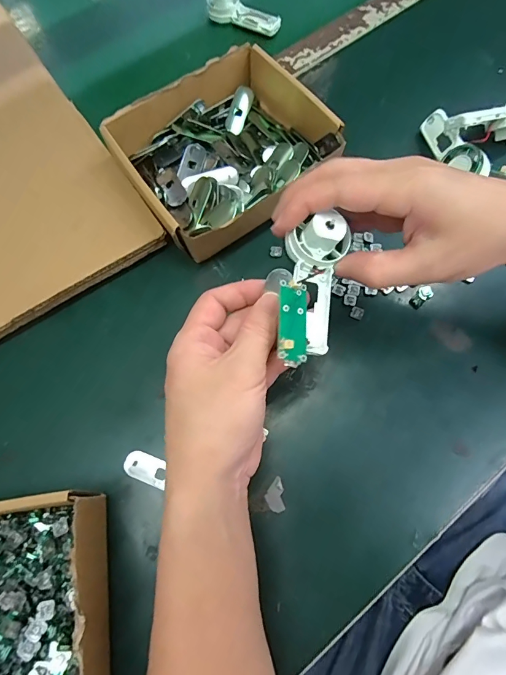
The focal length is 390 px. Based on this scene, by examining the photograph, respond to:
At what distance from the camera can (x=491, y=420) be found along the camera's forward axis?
29.4 cm

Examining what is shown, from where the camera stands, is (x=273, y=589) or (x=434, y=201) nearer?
(x=434, y=201)

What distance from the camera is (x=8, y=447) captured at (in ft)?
0.97

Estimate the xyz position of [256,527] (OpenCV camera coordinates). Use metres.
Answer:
(0.002, 0.133, 0.271)

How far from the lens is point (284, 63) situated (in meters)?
0.42

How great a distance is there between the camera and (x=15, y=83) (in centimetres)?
41.2

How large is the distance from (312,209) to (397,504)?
0.21 m

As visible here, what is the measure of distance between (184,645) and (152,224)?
0.29 metres

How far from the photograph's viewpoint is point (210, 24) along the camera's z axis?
17.98 inches

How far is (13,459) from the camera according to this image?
0.957 feet

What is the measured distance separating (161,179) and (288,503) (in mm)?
288

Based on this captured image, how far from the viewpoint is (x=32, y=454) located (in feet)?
0.96

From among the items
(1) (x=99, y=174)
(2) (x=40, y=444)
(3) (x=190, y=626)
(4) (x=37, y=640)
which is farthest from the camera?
(1) (x=99, y=174)

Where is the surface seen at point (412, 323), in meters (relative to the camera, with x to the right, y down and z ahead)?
(0.133, -0.012, 0.323)

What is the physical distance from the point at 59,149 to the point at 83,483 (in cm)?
30.9

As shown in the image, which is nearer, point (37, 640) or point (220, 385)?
point (220, 385)

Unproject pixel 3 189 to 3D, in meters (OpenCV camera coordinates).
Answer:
(-0.236, -0.140, 0.366)

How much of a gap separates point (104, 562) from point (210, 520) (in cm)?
10.5

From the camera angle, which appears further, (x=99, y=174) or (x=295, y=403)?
(x=99, y=174)

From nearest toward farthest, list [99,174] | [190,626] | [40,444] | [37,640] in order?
[190,626], [37,640], [40,444], [99,174]

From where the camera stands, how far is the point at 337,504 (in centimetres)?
27.8

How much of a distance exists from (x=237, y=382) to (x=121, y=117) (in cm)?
26.4

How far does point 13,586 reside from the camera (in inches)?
9.60
